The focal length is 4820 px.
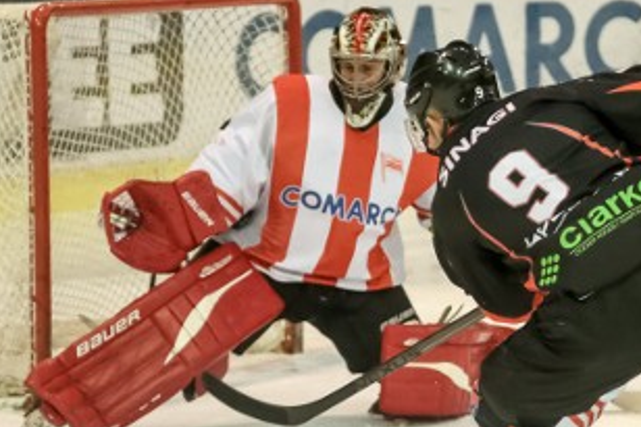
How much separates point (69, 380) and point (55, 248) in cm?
256

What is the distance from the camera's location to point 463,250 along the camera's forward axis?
269 inches

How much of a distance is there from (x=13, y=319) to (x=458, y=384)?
3.96 ft

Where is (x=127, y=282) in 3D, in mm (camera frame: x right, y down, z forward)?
(-455, 162, 11394)

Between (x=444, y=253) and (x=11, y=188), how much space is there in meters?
3.43

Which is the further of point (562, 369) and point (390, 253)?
point (390, 253)

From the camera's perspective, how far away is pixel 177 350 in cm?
939

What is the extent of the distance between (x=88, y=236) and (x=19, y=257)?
1.39 meters

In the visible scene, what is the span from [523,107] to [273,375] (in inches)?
160

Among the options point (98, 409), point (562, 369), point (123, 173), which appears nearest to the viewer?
point (562, 369)

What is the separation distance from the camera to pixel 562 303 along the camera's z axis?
672 cm

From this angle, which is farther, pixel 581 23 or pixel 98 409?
pixel 581 23

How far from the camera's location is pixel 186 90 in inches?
481

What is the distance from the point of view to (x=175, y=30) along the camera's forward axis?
12.1 metres

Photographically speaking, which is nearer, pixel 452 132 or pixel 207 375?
pixel 452 132

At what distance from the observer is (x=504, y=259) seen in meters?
6.92

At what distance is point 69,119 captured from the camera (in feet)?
39.2

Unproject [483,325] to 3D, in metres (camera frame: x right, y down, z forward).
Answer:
(0.33, 0.23, 9.72)

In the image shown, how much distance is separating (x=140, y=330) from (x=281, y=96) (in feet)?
2.21

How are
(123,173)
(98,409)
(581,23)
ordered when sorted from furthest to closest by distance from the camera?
(581,23), (123,173), (98,409)

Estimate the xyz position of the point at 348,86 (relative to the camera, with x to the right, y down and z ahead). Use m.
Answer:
(0.06, -0.25, 9.64)

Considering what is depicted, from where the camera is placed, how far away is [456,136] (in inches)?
267

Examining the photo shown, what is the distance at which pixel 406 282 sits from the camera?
12.9m
